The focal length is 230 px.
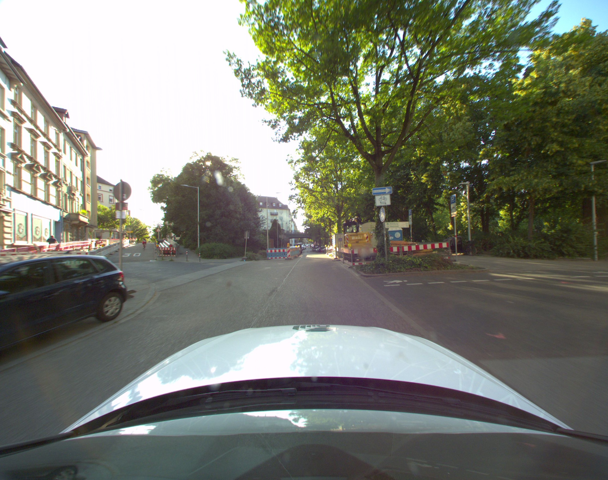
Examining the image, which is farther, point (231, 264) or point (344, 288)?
point (231, 264)

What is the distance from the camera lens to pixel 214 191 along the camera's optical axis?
25785 millimetres

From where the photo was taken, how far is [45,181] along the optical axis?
2446cm

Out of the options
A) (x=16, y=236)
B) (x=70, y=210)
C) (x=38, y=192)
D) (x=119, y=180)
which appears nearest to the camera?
(x=119, y=180)

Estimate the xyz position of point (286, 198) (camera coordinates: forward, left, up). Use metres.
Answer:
(24.55, 2.41, 4.24)

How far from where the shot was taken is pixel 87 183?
4096 centimetres

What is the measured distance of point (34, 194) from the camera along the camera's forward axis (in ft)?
74.2

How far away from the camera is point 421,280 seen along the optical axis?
773 centimetres

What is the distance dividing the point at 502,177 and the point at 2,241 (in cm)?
3565

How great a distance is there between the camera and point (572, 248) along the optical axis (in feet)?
39.6

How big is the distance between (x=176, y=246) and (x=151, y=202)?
29.9 meters

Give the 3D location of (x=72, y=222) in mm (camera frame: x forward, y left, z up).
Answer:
(31466, 32563, 2275)

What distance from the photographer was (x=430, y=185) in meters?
17.3

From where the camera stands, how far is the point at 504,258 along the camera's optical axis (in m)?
12.2

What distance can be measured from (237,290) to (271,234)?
46715 millimetres

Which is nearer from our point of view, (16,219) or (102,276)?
(102,276)

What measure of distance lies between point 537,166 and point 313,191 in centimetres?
1674

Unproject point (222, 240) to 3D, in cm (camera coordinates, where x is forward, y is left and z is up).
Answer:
(2571, 973, -25)

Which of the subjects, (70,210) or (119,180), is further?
(70,210)

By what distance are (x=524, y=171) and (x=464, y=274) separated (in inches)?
344

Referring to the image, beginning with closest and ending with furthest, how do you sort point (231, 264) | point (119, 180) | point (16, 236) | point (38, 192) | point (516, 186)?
1. point (119, 180)
2. point (516, 186)
3. point (231, 264)
4. point (16, 236)
5. point (38, 192)

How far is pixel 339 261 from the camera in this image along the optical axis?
1602 centimetres

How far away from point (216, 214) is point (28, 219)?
53.6ft
